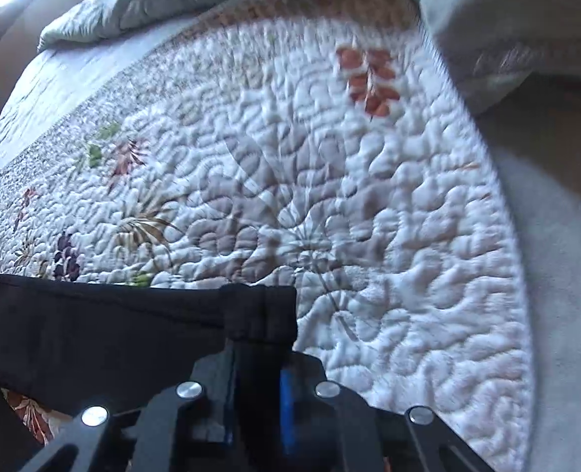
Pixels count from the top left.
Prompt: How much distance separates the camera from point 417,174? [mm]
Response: Roughly 197 mm.

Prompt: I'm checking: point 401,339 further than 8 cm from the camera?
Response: yep

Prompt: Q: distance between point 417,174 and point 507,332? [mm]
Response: I get 120 mm.

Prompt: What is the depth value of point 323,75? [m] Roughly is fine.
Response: It's about 0.25 m away.

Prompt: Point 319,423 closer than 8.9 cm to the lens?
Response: yep

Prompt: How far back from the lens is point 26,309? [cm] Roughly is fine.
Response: About 25 cm.

